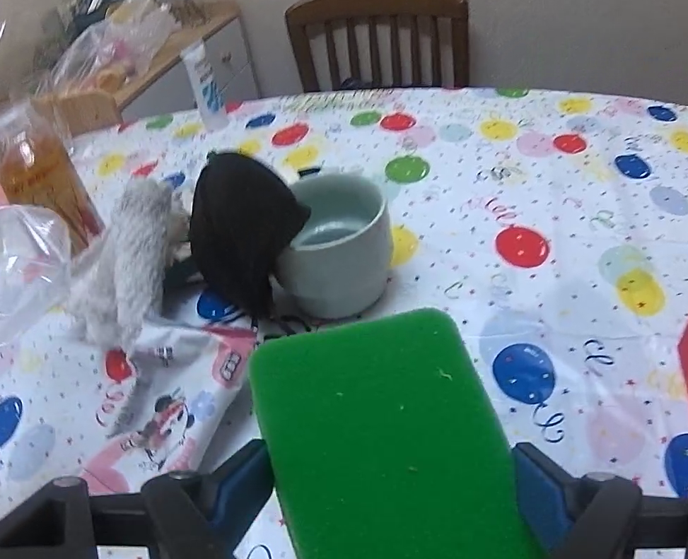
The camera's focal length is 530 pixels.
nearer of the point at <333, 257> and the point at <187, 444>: the point at <187, 444>
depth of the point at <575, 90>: 118 centimeters
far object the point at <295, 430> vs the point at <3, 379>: the point at <3, 379>
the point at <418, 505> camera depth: 12 centimeters
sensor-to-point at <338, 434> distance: 13 centimeters
